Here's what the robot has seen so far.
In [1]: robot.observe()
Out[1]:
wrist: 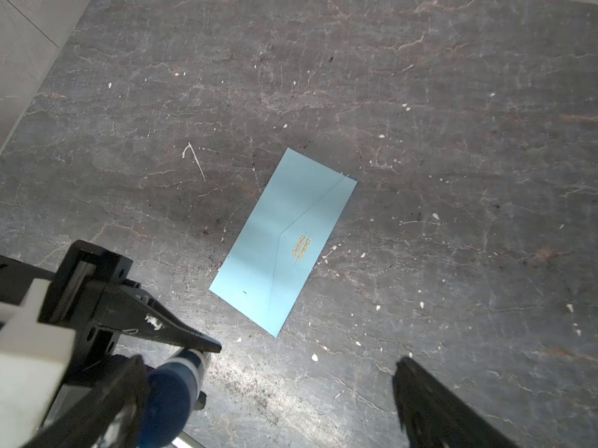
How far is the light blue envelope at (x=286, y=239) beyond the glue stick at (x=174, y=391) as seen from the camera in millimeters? About 241 millimetres further away.
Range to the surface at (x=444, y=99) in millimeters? 372 millimetres.
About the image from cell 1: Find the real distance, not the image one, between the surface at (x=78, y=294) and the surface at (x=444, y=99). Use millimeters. They're about 449 millimetres apart.
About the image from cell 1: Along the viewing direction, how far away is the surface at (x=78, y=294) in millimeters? That's 128 millimetres.
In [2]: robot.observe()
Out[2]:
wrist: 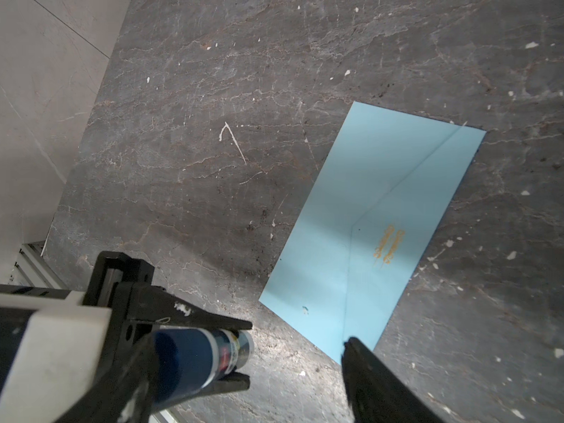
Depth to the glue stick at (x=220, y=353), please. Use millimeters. It's 119 millimetres away.
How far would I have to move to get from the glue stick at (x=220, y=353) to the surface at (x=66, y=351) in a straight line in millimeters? Straight line: 72 millimetres.
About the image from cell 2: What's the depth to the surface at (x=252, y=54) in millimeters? Roughly 315 millimetres from the viewpoint.
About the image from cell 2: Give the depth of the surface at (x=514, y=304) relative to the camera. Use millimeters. 196 millimetres or so.
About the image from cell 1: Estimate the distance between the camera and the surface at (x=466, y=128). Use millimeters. The depth is 362 millimetres.
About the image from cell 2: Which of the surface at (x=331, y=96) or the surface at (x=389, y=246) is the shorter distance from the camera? That would be the surface at (x=389, y=246).
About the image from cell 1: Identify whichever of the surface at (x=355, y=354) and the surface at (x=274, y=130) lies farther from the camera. The more distant is the surface at (x=274, y=130).
